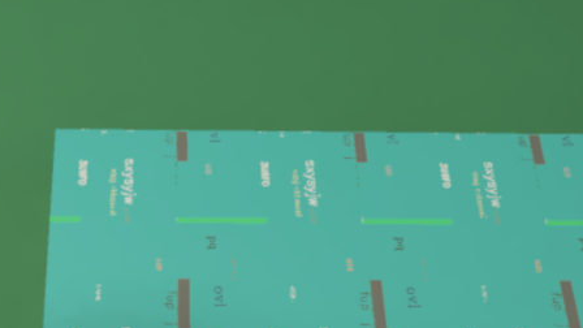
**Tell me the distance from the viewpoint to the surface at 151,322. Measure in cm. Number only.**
40.1

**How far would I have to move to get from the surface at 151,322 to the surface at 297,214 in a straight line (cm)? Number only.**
6.7

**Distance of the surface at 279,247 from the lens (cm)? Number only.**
42.1

